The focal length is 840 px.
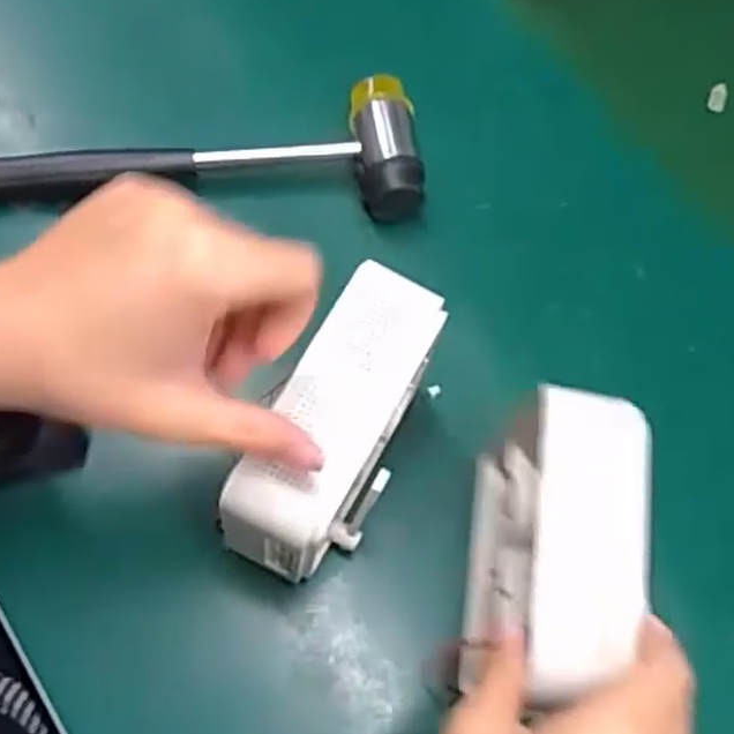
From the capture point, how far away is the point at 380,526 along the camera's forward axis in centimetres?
43.4

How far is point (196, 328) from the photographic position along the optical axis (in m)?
0.267

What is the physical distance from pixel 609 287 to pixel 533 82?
0.158 metres

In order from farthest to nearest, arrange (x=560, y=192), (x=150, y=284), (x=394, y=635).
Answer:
(x=560, y=192)
(x=394, y=635)
(x=150, y=284)

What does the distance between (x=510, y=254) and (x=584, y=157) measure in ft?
0.292

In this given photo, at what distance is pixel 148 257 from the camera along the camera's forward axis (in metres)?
0.258

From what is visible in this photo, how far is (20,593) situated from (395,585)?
0.189 metres

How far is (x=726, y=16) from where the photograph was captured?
0.598 metres

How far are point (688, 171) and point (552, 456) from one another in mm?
273

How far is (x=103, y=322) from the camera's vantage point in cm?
26.4

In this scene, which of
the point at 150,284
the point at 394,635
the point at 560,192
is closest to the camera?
the point at 150,284

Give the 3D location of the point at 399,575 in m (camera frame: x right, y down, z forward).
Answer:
(0.016, 0.110, 0.427)

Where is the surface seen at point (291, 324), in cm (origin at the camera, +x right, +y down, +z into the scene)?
(-2.7, -1.3, 29.2)

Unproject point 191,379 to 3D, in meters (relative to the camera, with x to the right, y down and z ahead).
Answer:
(-0.059, 0.005, 0.274)

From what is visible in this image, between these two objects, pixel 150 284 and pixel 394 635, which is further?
pixel 394 635

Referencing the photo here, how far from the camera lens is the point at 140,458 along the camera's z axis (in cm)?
43.2

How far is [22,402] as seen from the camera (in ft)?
0.923

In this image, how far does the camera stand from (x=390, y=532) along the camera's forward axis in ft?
1.421

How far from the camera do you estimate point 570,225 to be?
19.53 inches

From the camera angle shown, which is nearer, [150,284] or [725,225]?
[150,284]

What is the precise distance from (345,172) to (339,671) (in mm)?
272

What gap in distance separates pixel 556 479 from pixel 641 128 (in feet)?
0.977
